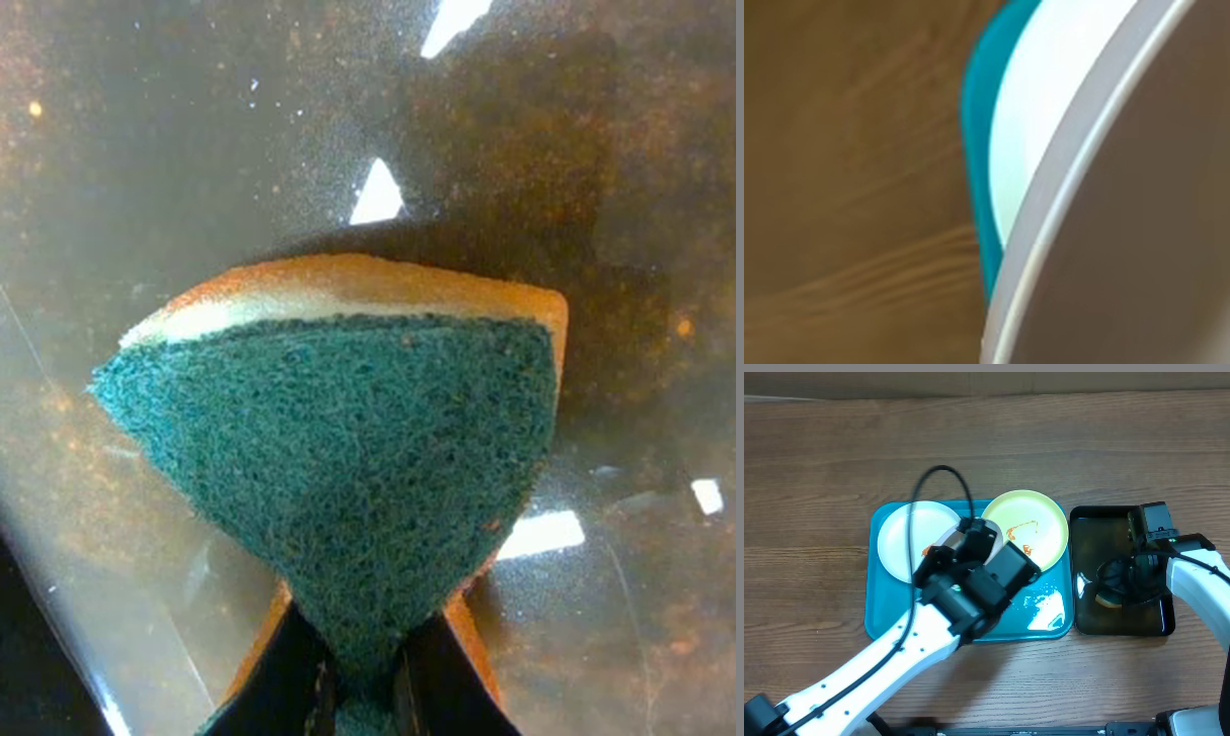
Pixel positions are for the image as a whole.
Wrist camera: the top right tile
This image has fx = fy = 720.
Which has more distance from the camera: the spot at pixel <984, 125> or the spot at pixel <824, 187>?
The spot at pixel <824, 187> lies farther out.
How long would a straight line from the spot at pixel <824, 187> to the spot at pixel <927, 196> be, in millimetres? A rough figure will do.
Best guess: 101 mm.
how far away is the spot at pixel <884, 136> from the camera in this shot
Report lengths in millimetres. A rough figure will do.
The depth is 431 mm.
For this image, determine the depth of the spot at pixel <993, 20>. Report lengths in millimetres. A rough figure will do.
The depth is 367 mm.
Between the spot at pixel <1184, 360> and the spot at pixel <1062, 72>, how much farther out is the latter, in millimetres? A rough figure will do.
Around 191 mm, I think.
